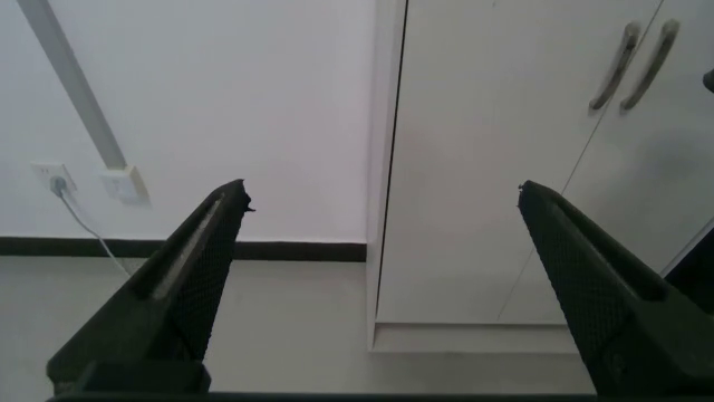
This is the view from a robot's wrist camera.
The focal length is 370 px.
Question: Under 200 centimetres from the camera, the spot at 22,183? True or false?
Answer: True

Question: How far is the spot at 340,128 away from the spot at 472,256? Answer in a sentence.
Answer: The actual distance between the spot at 340,128 and the spot at 472,256 is close to 39.0 centimetres.

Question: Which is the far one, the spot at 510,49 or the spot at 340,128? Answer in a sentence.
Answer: Of the spot at 510,49 and the spot at 340,128, the more remote from the camera is the spot at 340,128.

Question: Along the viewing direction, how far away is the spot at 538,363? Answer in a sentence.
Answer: The estimated depth of the spot at 538,363 from the camera is 89.8 centimetres.

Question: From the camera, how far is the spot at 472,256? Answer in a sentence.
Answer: The spot at 472,256 is at a depth of 64.3 centimetres.

